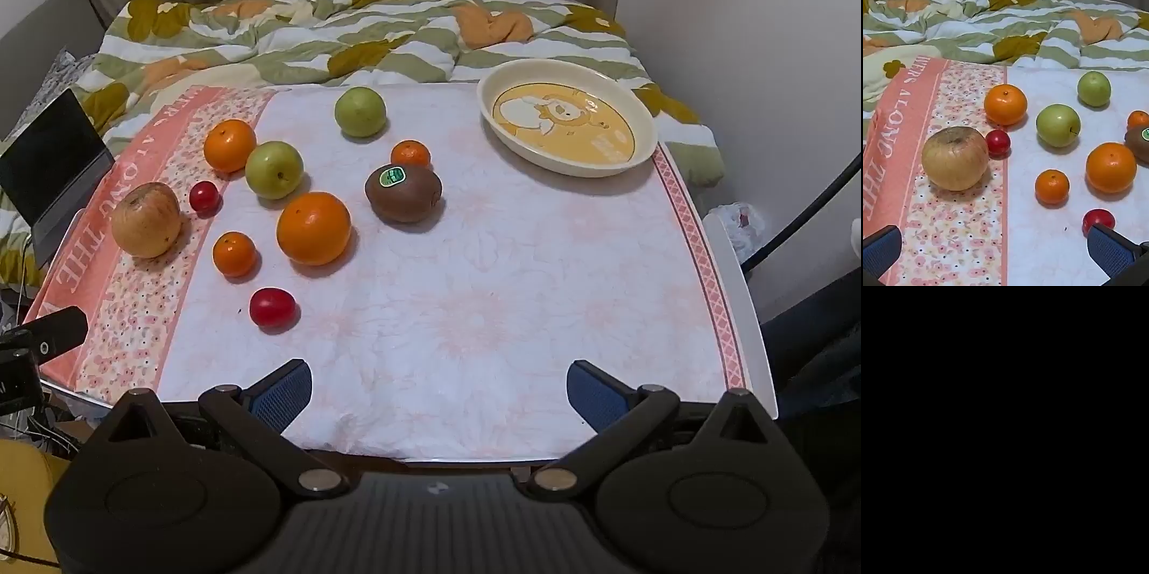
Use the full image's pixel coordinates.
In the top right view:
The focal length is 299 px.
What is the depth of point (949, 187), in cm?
31.2
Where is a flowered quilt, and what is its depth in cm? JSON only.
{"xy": [955, 21], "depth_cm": 96.4}
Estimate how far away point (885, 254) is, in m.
0.118
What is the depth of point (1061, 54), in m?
0.803
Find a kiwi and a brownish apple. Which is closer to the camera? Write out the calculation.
Kiwi: pixel (1147, 144), depth ≈ 33.5 cm
Brownish apple: pixel (955, 158), depth ≈ 29.5 cm
Compare the depths: 29.5 < 33.5
Closer to the camera: brownish apple
